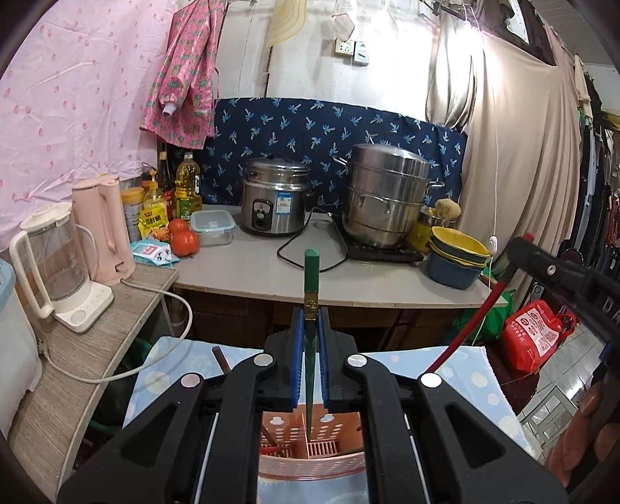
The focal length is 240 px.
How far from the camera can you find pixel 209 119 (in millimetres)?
816

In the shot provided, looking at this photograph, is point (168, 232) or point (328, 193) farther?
point (328, 193)

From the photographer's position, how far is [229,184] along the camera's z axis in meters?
1.05

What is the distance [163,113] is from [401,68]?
43.59 inches

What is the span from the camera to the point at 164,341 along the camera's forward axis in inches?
15.56

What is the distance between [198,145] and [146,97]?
1.083 feet

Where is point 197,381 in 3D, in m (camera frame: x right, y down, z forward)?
(-0.036, 0.041, 0.061)

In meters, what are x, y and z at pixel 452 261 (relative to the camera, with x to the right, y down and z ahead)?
(0.435, 0.031, 0.639)

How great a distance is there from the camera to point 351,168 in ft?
2.42

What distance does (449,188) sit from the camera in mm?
939

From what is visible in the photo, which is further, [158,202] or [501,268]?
[501,268]

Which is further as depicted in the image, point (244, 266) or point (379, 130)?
point (379, 130)

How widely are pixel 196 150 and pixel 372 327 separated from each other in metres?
1.09

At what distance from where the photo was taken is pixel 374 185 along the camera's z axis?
26.94 inches

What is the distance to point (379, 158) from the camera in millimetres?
649

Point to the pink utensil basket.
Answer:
(310, 446)

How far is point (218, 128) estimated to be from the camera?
2.977 ft

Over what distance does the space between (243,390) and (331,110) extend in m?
1.05

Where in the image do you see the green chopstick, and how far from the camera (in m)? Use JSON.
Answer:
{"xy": [311, 309], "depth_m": 0.112}
